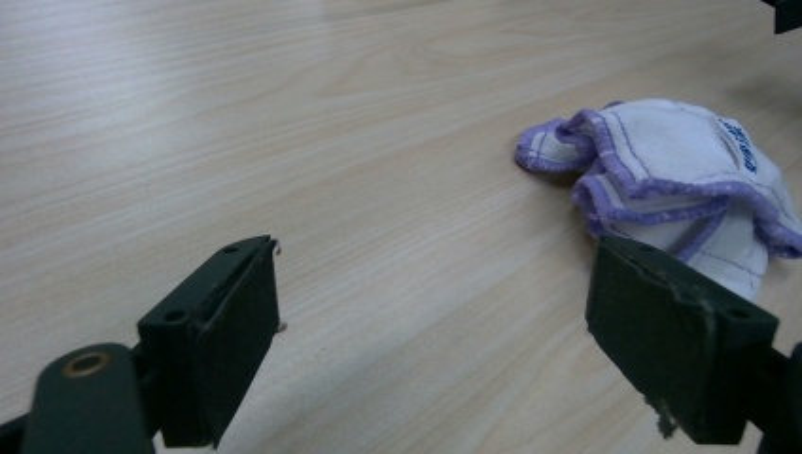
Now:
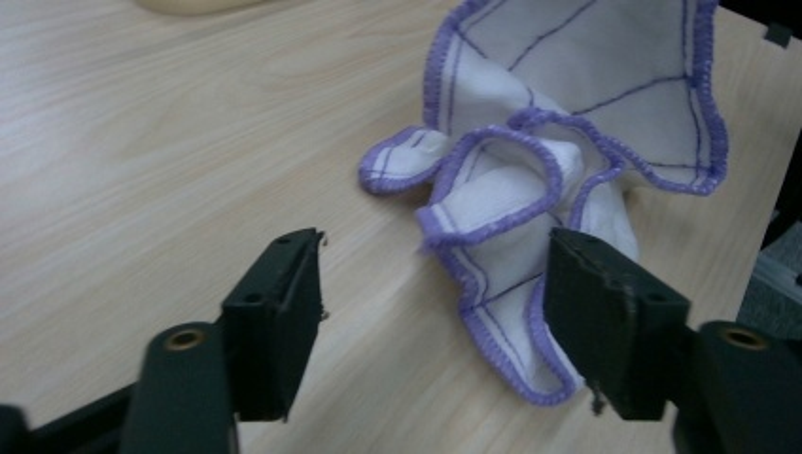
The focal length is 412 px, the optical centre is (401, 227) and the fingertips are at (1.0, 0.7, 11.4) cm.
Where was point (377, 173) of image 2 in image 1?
[534, 152]
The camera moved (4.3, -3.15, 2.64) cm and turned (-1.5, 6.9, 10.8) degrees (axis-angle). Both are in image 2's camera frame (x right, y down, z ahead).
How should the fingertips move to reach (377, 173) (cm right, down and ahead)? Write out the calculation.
Match in image 1: (534, 152)
Lens distortion: small
With the camera's turn undone = (534, 152) rotated by (1.5, -6.9, -10.8) degrees = (465, 125)
Disparity in x = 465 - 377 = 88 px
Pixels from centre = 465 - 401 = 64 px
Depth = (focal length * move right - pixels from centre * move ahead) / disparity = (412 * 4.3 - 64 * 2.64) / 88 = (1771.6 - 168.96) / 88 = 1602.64 / 88 = 18.2 cm
Right of the camera = (x - centre x) * depth / focal length = (377 - 401) * 18.2 / 412 = -1.1 cm
Down from the camera = (y - centre y) * depth / focal length = (173 - 227) * 18.2 / 412 = -2.4 cm
From the fingertips = (right, down, depth) - fingertips = (-1.1, -2.4, 18.2) - (1.0, 0.7, 11.4) = (-2.1, -3.1, 6.8) cm
Would the fingertips close on that exact spot? no
